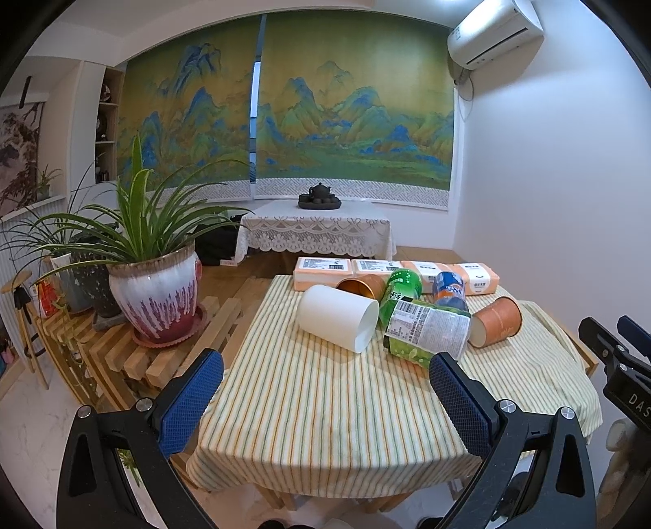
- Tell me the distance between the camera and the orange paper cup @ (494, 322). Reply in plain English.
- The depth of the orange paper cup @ (494, 322) is 313 millimetres.
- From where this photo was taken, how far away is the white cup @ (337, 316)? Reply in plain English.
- Along the camera's viewing axis, the white cup @ (337, 316) is 315 millimetres out.
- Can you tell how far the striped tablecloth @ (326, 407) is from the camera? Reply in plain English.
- Relative to the camera, the striped tablecloth @ (326, 407) sits at a depth of 249 millimetres.
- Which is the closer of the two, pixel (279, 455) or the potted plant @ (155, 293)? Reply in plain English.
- When pixel (279, 455) and the potted plant @ (155, 293) are compared by distance to the camera, the closer is pixel (279, 455).
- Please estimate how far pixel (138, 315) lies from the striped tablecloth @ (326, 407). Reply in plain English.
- The Euclidean distance from pixel (138, 315) to the striped tablecloth @ (326, 407) measures 291 millimetres.
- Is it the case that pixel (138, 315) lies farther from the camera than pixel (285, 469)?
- yes
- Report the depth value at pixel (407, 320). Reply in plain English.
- The camera sees pixel (407, 320) at a depth of 289 millimetres.
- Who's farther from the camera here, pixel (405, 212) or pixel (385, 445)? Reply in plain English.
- Measured from the camera, the farther of pixel (405, 212) and pixel (385, 445) is pixel (405, 212).
